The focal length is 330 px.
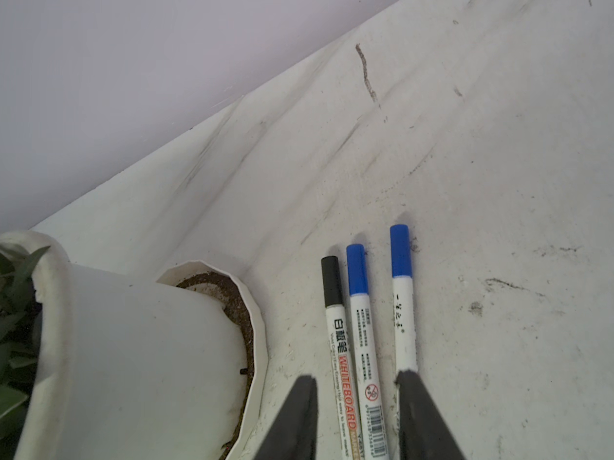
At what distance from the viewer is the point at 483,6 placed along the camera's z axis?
0.242 m

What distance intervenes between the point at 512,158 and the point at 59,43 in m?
0.401

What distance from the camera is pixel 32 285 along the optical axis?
0.592ft

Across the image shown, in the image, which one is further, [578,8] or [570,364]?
[578,8]

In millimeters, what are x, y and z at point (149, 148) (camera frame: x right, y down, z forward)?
(-200, -101, 450)

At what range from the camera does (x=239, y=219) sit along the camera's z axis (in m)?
0.323

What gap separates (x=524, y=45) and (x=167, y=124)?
1.266ft

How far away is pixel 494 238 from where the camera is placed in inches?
7.79

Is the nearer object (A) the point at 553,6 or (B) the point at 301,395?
(B) the point at 301,395

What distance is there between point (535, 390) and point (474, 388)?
0.104 feet

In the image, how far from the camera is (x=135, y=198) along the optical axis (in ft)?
1.381

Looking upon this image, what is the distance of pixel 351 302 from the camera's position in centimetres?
22.6

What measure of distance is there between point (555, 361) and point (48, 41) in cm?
46.0

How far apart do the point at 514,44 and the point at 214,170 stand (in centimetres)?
29.9

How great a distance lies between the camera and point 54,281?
170mm

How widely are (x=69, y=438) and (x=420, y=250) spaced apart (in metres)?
0.198

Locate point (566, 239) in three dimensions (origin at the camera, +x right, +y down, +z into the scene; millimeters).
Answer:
(155, 6, 176)

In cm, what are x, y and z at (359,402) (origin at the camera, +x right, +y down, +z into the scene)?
(3.4, 10.1, 21.2)

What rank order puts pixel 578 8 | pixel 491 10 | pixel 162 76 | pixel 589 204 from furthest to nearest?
pixel 162 76
pixel 491 10
pixel 578 8
pixel 589 204

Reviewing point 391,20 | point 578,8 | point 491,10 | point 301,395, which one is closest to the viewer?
point 301,395

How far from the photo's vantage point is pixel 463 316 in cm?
19.7

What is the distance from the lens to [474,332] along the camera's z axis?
0.192 m

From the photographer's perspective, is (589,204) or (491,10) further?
(491,10)
